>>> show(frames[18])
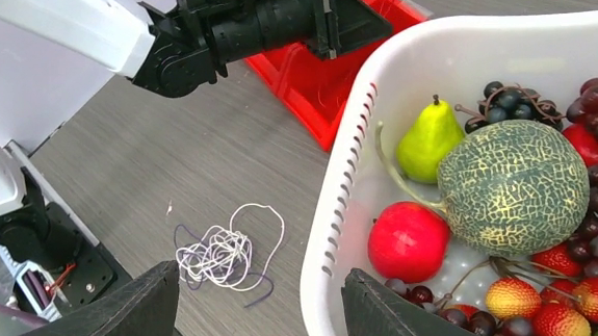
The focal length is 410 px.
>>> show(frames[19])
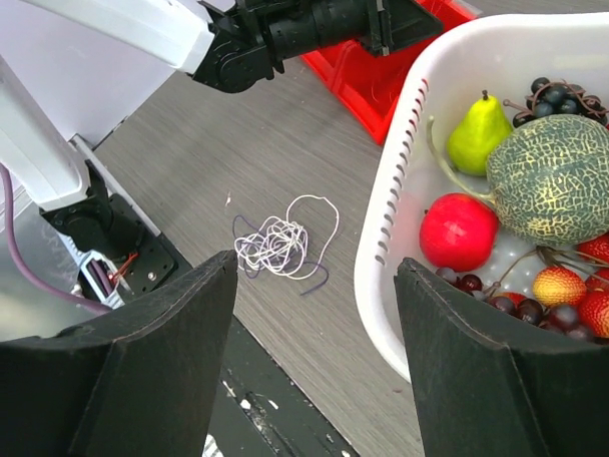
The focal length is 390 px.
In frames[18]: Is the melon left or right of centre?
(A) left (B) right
(B) right
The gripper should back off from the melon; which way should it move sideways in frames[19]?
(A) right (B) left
(B) left
